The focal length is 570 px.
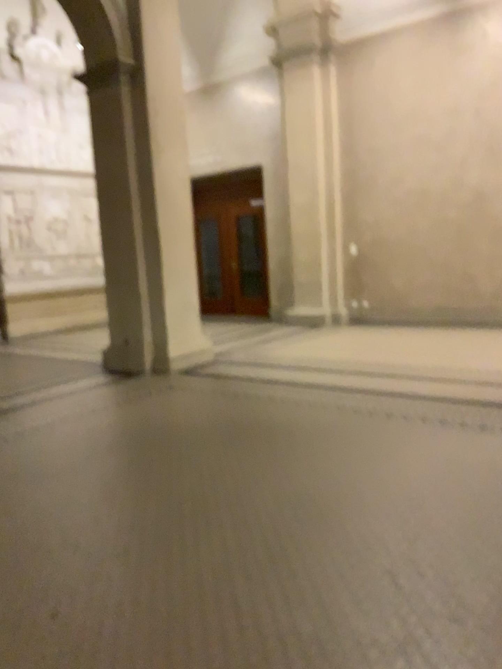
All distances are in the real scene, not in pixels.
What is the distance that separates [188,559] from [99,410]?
2489 millimetres

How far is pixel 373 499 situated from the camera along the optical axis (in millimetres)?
2607

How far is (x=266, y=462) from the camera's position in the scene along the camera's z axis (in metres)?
3.15

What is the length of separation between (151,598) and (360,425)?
205 centimetres

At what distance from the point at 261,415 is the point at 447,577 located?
218 cm

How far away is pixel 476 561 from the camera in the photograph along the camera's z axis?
6.78 ft

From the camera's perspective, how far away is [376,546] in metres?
2.20

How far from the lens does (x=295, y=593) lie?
6.32 feet

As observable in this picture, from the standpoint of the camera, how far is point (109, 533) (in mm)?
2439

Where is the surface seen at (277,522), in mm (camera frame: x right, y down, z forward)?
(117, 841, 2439)

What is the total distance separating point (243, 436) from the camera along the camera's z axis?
11.9 feet

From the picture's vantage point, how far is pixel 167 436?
12.2ft

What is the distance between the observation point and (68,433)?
3922 millimetres

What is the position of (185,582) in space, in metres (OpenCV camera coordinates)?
(-0.23, 0.91, 2.03)

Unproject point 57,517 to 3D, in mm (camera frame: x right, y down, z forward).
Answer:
(-893, 883, 2633)

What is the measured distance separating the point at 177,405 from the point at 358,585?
2703 millimetres

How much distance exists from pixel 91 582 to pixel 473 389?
3.21 m
